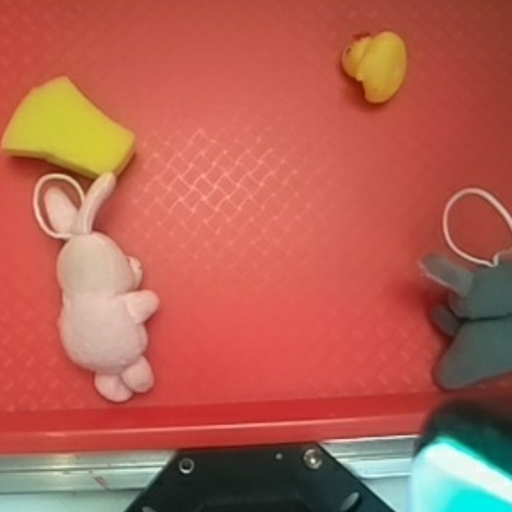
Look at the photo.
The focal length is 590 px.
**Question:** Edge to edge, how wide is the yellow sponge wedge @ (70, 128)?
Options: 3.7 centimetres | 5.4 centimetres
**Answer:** 3.7 centimetres

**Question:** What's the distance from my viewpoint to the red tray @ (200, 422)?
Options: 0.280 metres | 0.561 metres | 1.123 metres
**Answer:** 0.280 metres

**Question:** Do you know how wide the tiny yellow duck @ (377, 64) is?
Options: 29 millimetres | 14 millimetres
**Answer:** 29 millimetres

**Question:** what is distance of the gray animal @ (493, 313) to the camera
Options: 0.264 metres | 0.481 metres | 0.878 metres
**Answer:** 0.264 metres

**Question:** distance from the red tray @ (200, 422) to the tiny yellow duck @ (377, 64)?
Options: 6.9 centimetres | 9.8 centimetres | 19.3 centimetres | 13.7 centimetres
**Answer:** 19.3 centimetres

